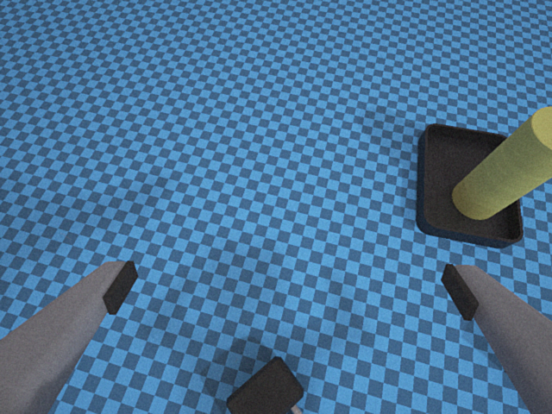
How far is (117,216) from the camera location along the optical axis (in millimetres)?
254

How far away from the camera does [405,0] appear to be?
37.2 centimetres

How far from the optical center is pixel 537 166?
18.5 cm

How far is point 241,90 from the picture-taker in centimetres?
31.1

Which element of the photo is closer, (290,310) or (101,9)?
(290,310)

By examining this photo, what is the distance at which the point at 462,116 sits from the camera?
29.9 cm

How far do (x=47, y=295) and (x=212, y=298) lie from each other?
118mm

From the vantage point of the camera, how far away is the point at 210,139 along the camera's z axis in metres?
0.286

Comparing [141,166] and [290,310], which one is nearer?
[290,310]

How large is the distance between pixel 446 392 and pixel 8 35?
515 mm

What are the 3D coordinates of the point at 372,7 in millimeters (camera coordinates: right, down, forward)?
(110, -229, 366)

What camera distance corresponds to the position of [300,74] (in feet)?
1.051

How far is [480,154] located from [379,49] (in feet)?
0.495

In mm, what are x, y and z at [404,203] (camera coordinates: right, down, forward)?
(105, -3, 260)

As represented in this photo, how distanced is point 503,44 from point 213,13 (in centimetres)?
31.7

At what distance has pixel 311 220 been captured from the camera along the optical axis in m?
0.253
